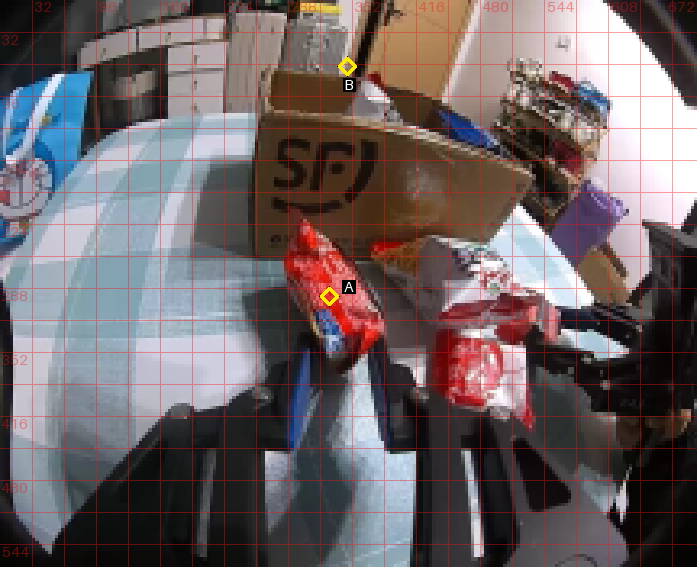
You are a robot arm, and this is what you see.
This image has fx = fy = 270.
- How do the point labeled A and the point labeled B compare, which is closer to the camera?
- the point labeled A
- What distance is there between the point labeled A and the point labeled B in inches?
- roughly 86.6 in
